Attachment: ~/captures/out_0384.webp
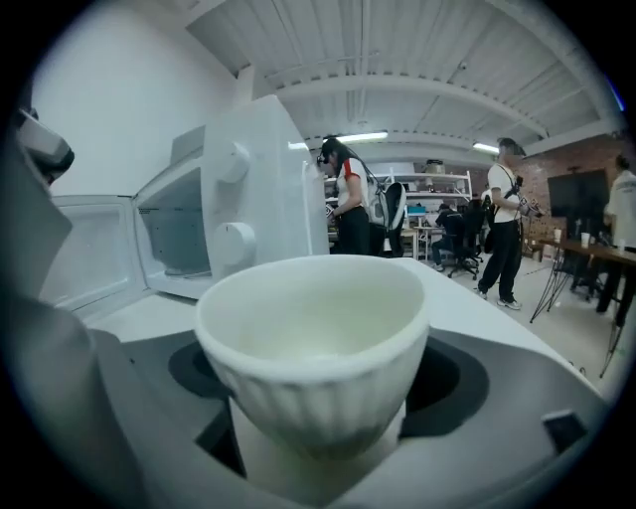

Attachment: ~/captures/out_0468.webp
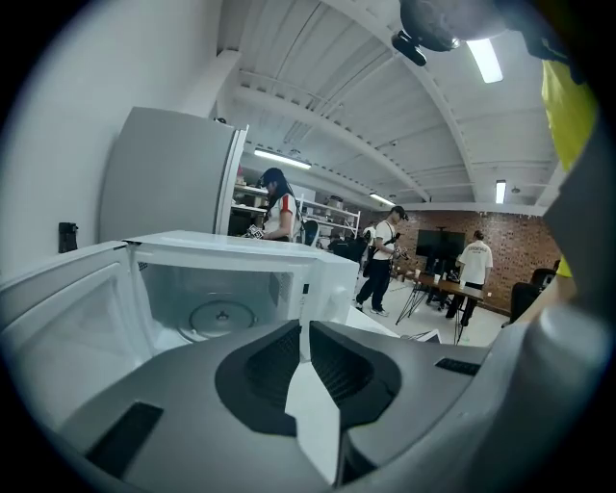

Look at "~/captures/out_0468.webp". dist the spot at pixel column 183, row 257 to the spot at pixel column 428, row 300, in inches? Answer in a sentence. It's about 144.9 inches.
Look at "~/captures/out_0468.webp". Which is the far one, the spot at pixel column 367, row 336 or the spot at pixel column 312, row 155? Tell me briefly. Looks like the spot at pixel column 312, row 155.
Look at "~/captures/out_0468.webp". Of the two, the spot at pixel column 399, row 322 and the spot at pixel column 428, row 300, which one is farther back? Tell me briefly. The spot at pixel column 428, row 300, by depth.
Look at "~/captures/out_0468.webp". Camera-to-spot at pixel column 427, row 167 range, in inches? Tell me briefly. Depth: 88.9 inches.
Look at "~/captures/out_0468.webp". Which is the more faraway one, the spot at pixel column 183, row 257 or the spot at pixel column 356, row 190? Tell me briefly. the spot at pixel column 356, row 190
